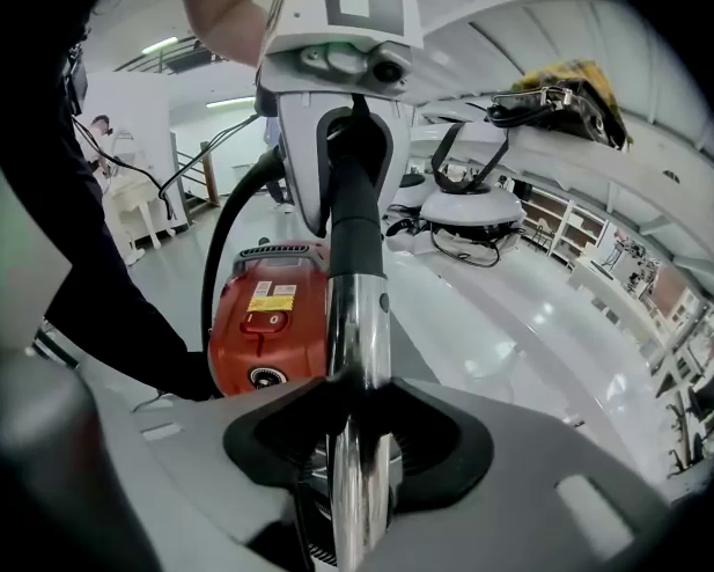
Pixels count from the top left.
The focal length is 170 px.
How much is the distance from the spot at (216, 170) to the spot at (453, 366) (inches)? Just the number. 183.1
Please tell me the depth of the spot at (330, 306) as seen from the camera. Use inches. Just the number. 3.9
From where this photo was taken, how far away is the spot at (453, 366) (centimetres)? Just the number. 67.9
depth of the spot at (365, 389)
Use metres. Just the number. 0.084
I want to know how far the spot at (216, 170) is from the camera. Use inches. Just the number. 102.9
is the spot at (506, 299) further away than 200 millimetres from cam yes
